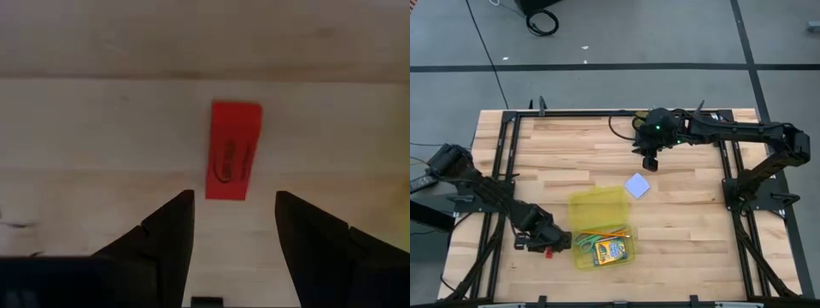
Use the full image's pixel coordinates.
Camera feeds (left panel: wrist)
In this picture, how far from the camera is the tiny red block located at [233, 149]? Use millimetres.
119 mm
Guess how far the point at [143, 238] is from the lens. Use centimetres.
6.6 cm
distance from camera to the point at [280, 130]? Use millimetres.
116 mm
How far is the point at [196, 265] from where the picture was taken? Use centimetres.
18.2 cm
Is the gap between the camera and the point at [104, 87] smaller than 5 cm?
no
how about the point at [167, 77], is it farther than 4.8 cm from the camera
yes
